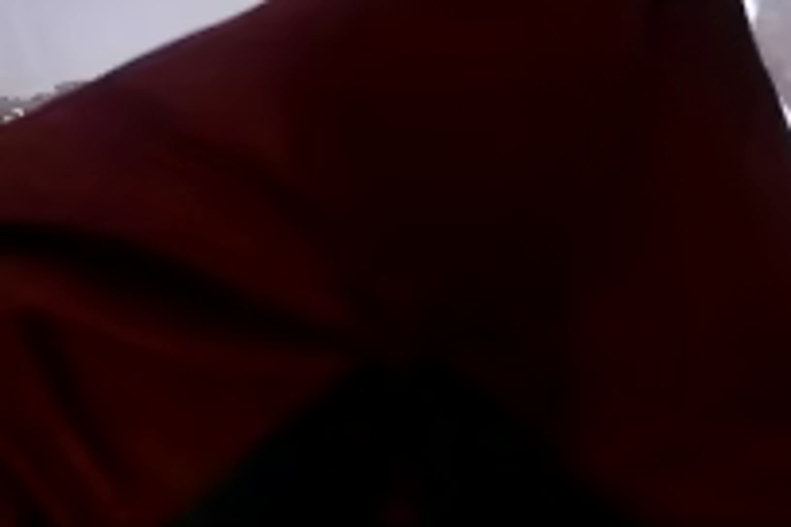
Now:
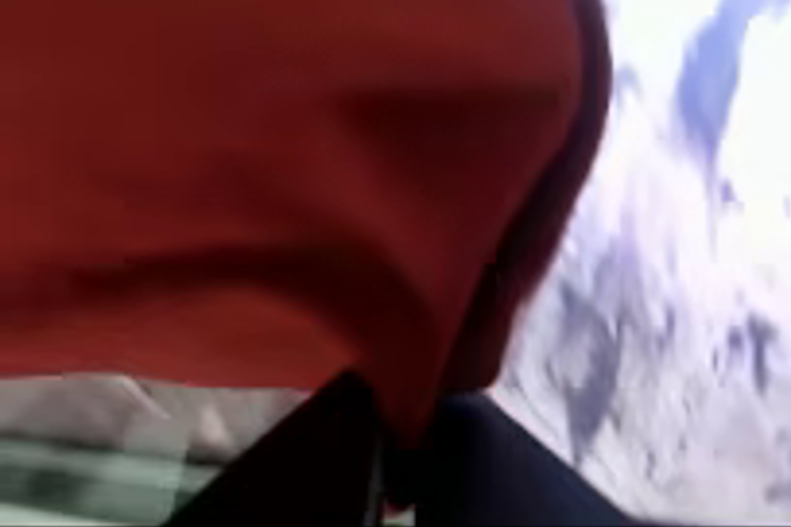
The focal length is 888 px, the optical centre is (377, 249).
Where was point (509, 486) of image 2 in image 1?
on the gripper
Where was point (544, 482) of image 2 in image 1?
on the gripper
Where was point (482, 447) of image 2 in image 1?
on the gripper
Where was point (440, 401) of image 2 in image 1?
on the gripper
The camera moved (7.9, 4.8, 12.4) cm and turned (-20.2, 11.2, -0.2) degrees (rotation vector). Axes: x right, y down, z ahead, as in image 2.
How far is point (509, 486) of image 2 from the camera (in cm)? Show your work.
Match in image 1: it moves with the camera, so can't triangulate
Depth ≈ 10.7 cm
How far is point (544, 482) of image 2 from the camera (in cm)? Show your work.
Match in image 1: it moves with the camera, so can't triangulate
Depth ≈ 10.9 cm
